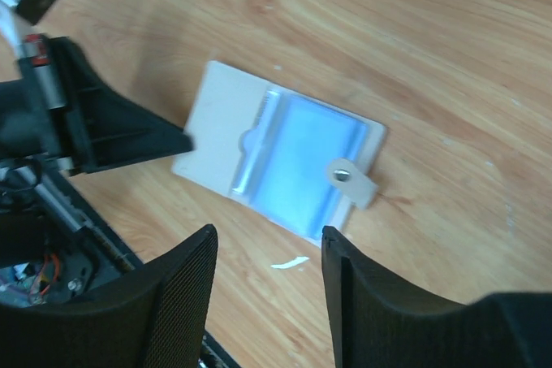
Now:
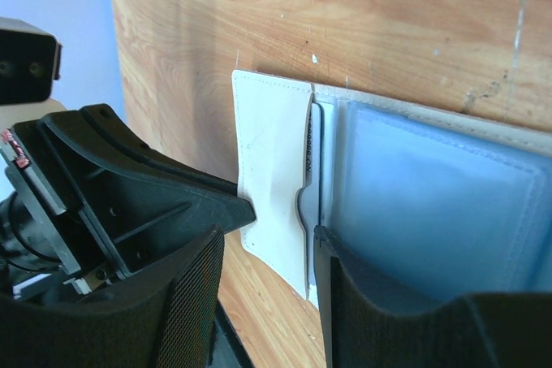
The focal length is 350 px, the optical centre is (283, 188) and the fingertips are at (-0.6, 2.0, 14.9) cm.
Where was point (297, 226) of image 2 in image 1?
[237, 152]
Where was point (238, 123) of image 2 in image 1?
[202, 91]
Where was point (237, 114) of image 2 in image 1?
[203, 86]
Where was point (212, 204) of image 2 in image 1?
[167, 134]
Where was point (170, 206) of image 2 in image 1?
[136, 128]
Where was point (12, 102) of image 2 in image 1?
[24, 17]
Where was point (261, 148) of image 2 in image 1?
[217, 108]
